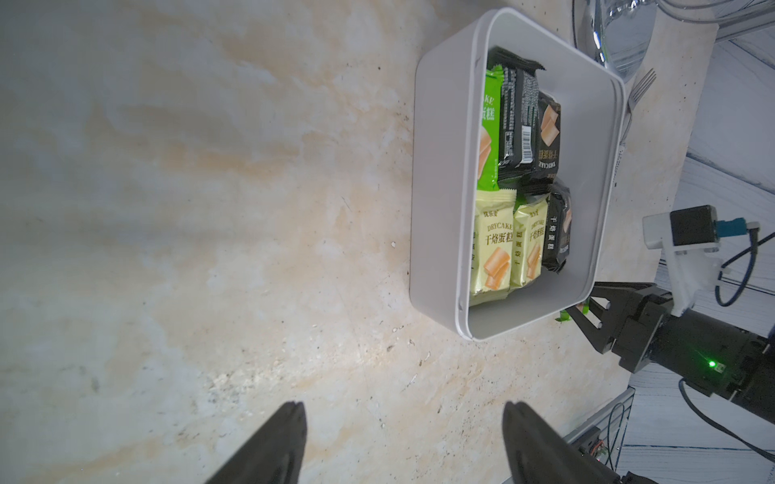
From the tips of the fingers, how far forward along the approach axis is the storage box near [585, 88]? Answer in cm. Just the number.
20.4
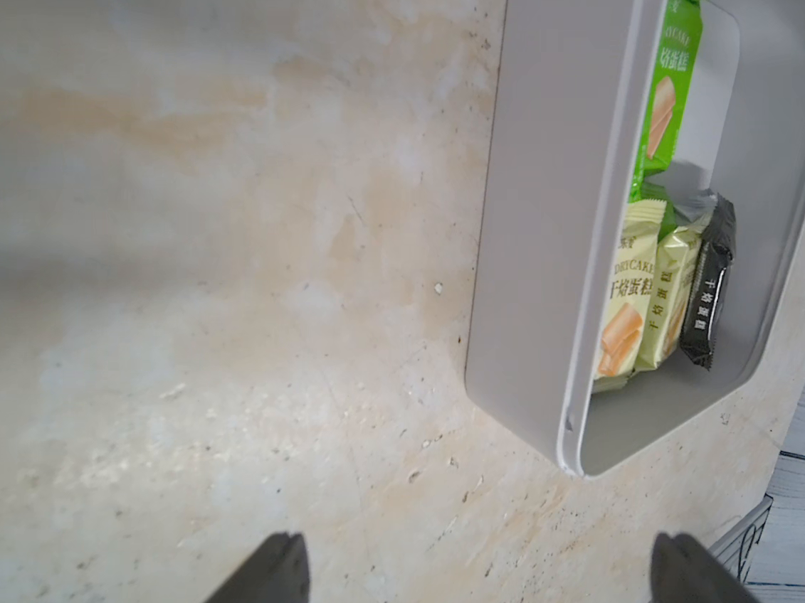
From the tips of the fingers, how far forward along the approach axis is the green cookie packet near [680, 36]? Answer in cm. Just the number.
15.1
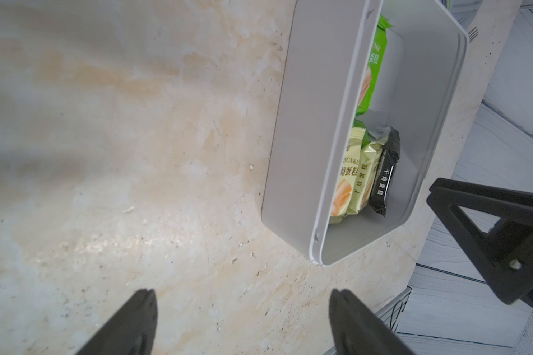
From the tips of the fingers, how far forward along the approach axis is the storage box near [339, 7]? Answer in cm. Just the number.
9.8
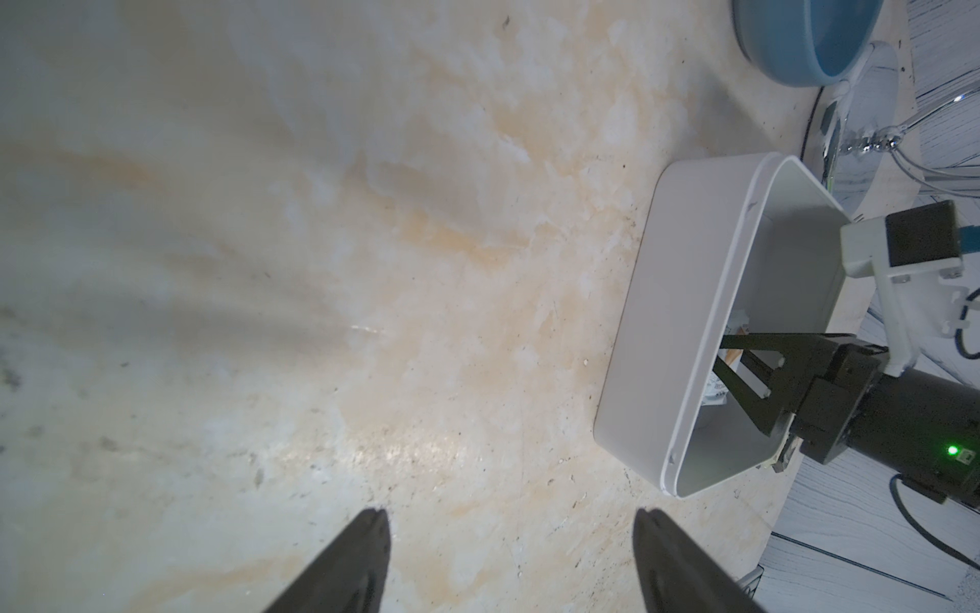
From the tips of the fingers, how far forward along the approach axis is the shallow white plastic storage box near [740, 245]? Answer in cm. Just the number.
9.7
